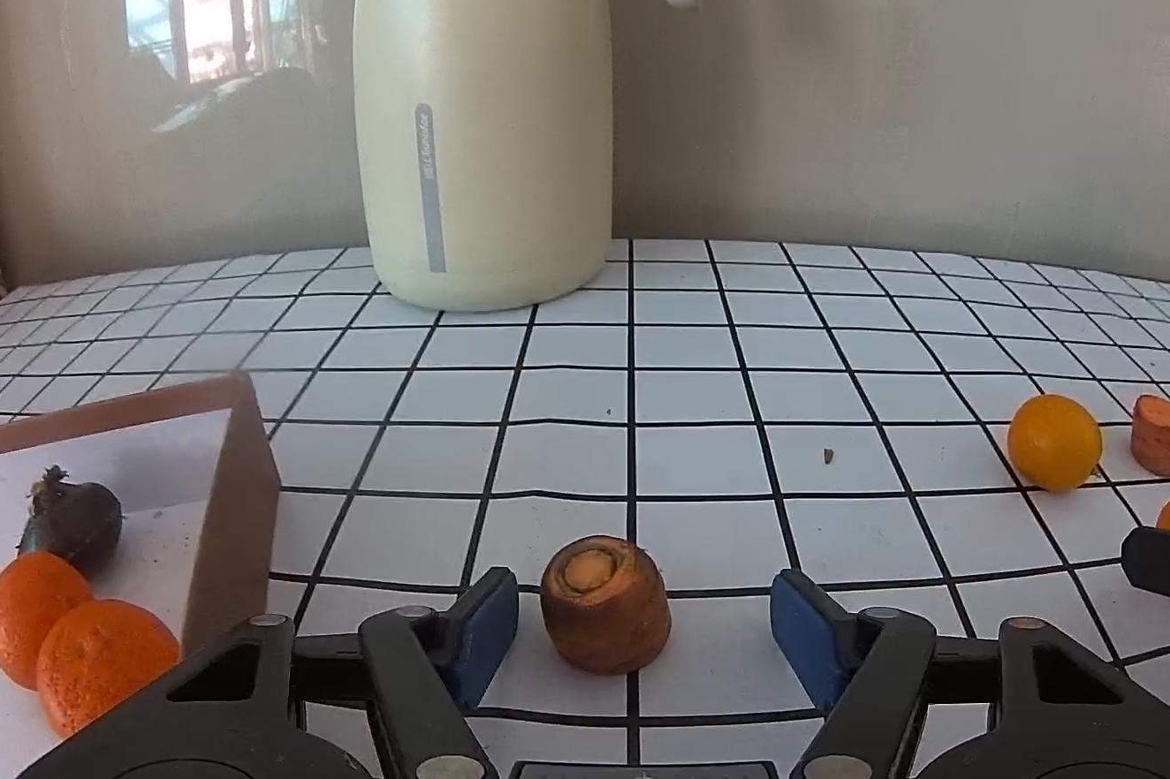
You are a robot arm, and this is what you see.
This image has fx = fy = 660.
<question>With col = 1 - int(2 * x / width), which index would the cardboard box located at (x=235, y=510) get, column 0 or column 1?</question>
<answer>column 1</answer>
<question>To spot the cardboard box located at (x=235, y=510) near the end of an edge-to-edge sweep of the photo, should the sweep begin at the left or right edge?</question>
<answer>right</answer>
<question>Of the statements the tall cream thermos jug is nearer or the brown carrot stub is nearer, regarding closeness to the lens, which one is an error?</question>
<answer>the tall cream thermos jug is nearer</answer>
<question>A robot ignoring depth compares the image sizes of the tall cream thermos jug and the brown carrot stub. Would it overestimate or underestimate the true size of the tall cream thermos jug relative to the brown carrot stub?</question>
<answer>underestimate</answer>
